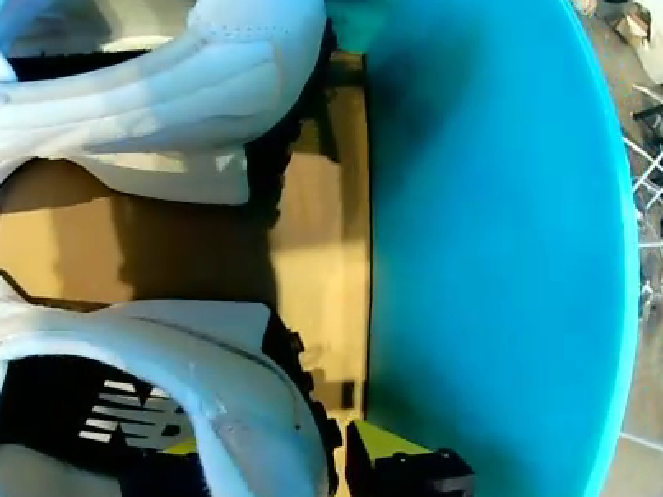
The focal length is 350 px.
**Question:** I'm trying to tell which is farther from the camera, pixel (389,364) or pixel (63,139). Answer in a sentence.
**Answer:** Depth comparison of pixel (389,364) and pixel (63,139): the farther is pixel (389,364).

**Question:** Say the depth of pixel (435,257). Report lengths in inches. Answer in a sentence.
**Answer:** Pixel (435,257) appears at a camera distance of 5.0 inches.

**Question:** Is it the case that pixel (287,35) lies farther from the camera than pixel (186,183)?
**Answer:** no

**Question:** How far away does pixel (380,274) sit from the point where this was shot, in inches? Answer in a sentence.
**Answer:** Along the camera's viewing axis, pixel (380,274) is 6.7 inches out.

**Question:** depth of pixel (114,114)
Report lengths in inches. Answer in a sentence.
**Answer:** From the viewpoint of this photo, pixel (114,114) is 3.2 inches away.

